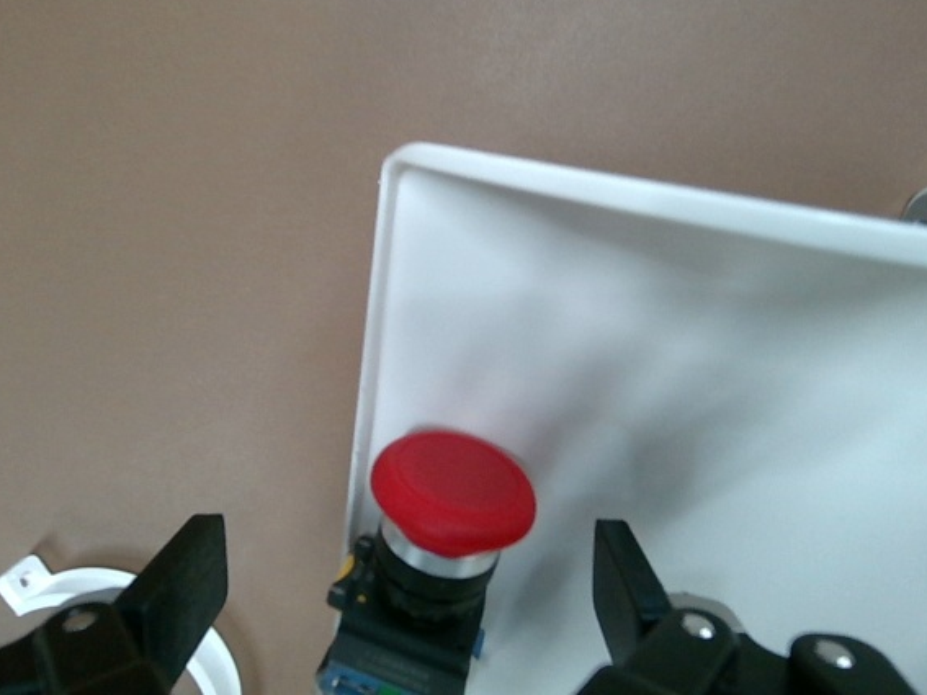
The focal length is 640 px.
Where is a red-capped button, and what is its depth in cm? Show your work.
Location: (450, 489)
Opposite edges: (373, 493), (532, 493)
Size in pixels = 532 - 373 = 159 px
Physical size ~ 4.0 cm
Depth = focal length * physical size / size in pixels = 640 * 4.0 / 159 = 16.1 cm
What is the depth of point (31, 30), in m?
0.301
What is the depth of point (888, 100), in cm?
25.5
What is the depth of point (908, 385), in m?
0.146
